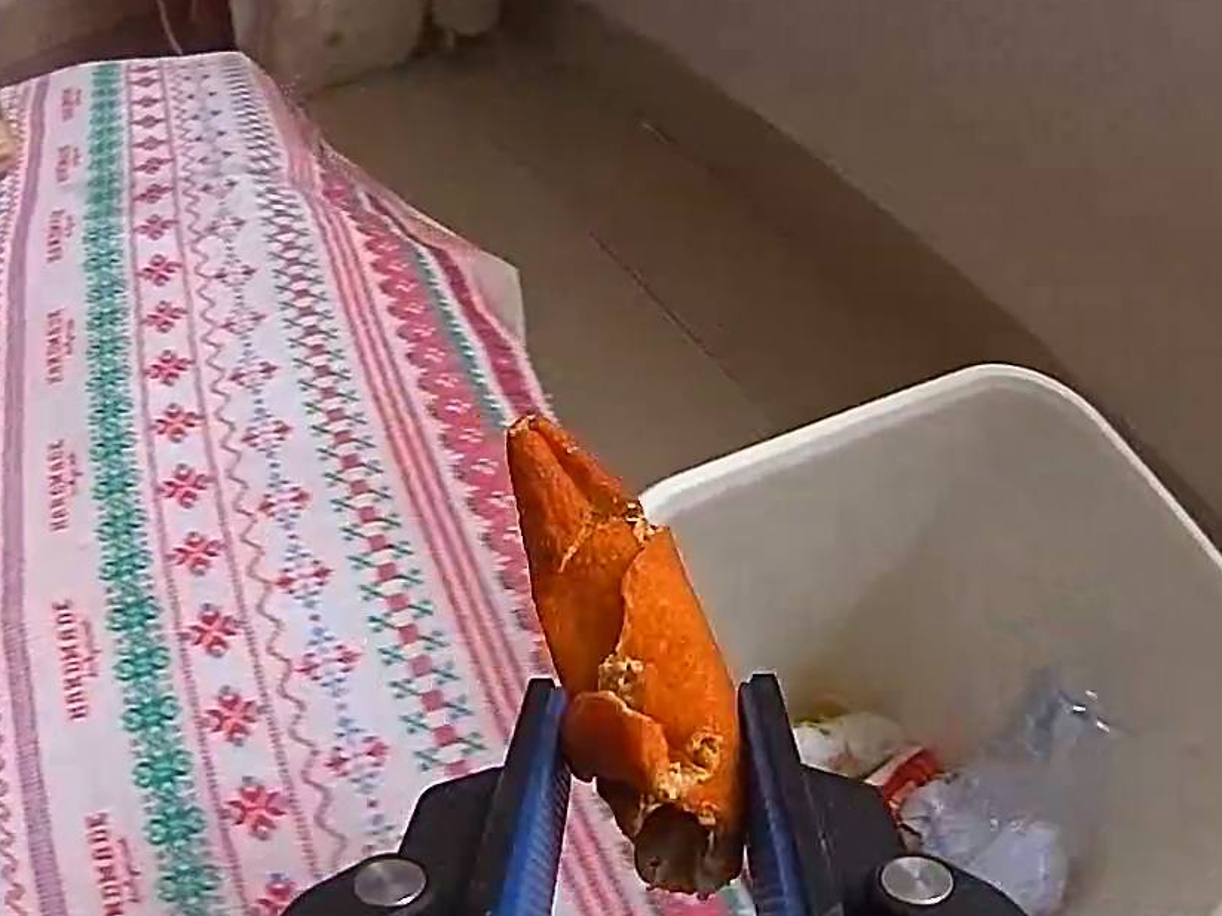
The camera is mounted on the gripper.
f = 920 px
* **the smaller orange peel physical width (cm):** 2.2
* **nearer item, the patterned cloth at pixel <72, 564> vs the white bin at pixel <953, 538>:** patterned cloth
